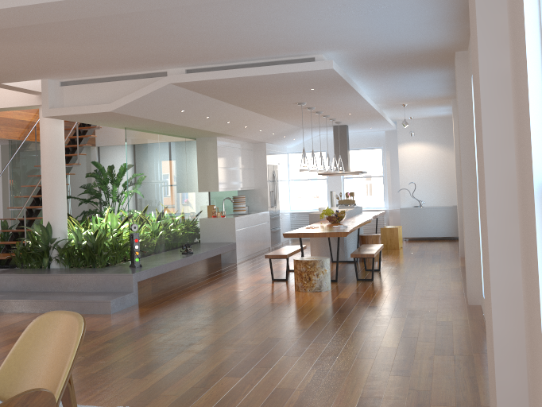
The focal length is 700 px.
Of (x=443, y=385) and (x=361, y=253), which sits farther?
(x=361, y=253)

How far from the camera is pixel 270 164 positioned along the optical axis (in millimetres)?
15296

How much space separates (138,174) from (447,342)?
5.63 metres

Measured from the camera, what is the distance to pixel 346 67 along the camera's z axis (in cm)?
835

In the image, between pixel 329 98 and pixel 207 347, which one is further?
pixel 329 98

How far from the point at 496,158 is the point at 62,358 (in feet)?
7.45

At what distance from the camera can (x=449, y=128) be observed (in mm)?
16051

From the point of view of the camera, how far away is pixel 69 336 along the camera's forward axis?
357 centimetres

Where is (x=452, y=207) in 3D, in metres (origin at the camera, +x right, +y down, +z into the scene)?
(3.94, 0.08, 15.70)

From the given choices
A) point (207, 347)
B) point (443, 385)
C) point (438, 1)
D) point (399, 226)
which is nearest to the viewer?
point (443, 385)

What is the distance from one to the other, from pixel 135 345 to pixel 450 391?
9.21 feet

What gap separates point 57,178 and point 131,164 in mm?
1125

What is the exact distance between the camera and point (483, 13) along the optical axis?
10.1 feet

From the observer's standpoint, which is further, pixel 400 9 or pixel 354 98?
pixel 354 98

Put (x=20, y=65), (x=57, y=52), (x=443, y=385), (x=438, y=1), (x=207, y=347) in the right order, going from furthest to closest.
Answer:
(x=20, y=65)
(x=57, y=52)
(x=207, y=347)
(x=438, y=1)
(x=443, y=385)

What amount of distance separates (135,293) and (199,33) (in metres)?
3.63

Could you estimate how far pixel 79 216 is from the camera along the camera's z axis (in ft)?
40.8

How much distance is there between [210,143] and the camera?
1263cm

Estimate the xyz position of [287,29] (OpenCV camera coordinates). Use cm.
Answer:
(14, -151, 609)

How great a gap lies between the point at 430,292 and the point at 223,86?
11.4 feet

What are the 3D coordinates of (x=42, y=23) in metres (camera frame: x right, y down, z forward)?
(-1.69, -1.33, 5.05)

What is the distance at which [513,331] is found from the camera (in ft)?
10.2

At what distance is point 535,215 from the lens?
2.48 meters
